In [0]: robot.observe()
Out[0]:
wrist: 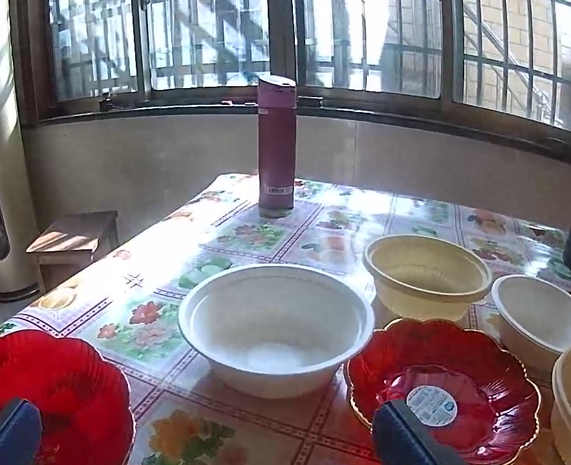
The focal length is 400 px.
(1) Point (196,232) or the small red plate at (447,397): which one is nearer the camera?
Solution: The small red plate at (447,397).
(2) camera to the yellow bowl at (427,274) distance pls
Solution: 465 millimetres.
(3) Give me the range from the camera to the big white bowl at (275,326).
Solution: 358 millimetres.
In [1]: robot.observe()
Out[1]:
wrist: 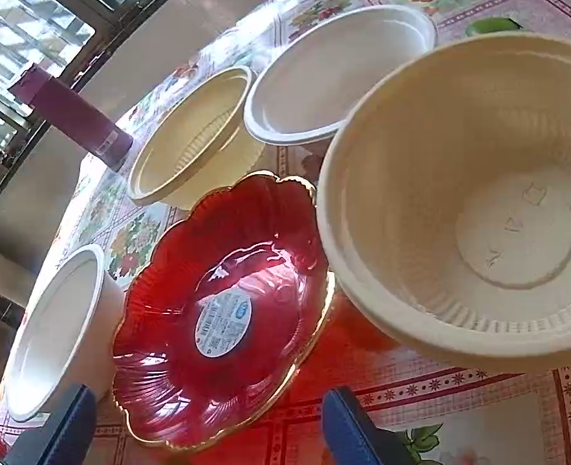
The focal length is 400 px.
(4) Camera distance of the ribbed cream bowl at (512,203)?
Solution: 159 millimetres.
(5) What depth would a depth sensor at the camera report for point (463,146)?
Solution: 177 millimetres.
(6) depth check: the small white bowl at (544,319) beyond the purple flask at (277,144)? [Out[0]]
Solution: No.
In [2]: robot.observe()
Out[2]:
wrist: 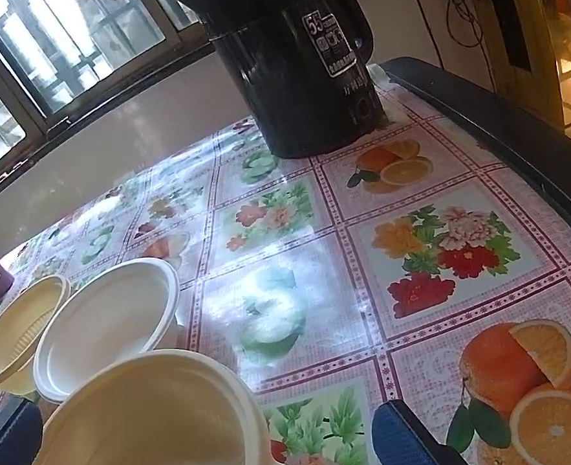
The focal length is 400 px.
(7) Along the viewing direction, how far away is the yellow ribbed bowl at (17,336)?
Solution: 360 millimetres.
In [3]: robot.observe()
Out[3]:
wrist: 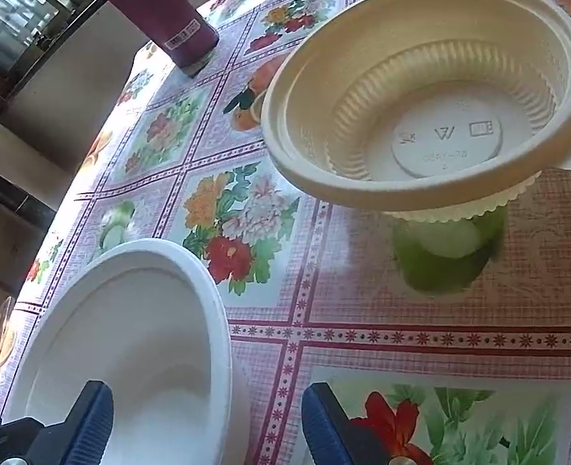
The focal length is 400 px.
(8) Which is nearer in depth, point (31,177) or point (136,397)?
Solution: Point (136,397).
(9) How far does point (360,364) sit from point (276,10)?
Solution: 374 millimetres.
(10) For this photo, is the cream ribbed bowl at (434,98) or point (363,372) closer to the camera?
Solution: Point (363,372).
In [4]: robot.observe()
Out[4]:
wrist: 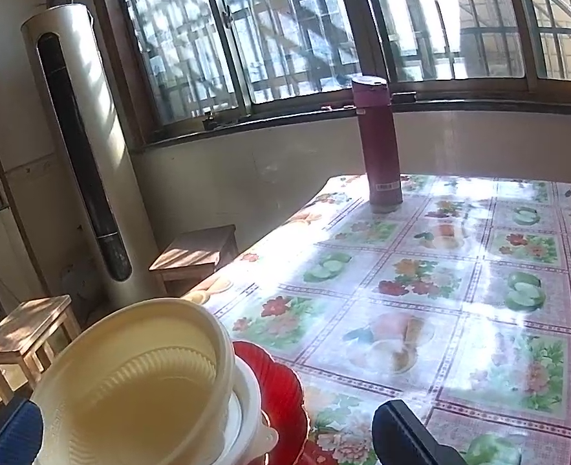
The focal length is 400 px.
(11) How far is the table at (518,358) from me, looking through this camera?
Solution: 288 millimetres.
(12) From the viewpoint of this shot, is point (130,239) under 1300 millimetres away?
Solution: No.
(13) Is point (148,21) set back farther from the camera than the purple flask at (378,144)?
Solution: Yes.
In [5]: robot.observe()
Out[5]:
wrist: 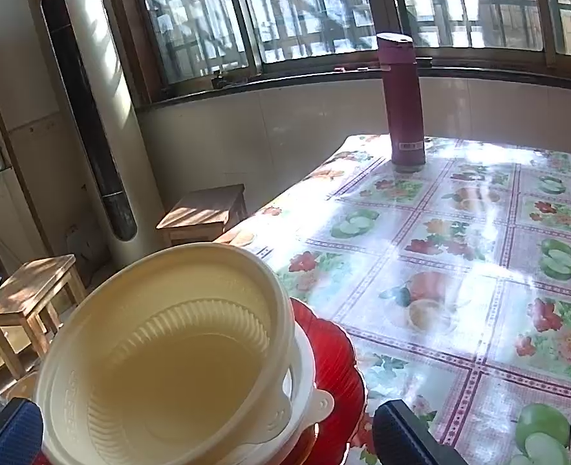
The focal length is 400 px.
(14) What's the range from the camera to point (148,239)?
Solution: 2030 millimetres.
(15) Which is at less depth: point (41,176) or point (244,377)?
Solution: Point (244,377).
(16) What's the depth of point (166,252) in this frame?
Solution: 231 millimetres.
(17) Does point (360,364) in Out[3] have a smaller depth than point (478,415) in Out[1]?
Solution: No.
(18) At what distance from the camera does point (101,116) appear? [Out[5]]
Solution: 1707 millimetres.
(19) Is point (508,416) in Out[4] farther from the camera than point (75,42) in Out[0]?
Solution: No.
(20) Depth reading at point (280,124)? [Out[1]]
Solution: 250 millimetres.
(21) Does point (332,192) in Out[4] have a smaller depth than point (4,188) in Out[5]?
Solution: Yes.
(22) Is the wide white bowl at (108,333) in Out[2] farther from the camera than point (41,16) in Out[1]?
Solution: No.
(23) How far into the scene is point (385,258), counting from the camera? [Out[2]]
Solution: 265 millimetres.
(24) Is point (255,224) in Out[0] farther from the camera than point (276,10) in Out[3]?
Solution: Yes.
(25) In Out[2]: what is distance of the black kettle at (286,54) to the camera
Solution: 378 millimetres.
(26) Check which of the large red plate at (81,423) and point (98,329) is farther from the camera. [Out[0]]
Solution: Point (98,329).
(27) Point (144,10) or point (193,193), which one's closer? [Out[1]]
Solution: Point (193,193).
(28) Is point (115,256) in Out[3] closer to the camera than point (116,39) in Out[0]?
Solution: Yes.
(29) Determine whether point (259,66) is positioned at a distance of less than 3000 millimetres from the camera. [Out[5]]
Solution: Yes.
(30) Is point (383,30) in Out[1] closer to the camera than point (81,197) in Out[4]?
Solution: Yes.
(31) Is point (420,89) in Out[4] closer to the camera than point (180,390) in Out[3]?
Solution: No.
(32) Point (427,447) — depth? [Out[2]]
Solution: 81 millimetres.
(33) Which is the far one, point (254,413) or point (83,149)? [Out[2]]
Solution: Point (83,149).
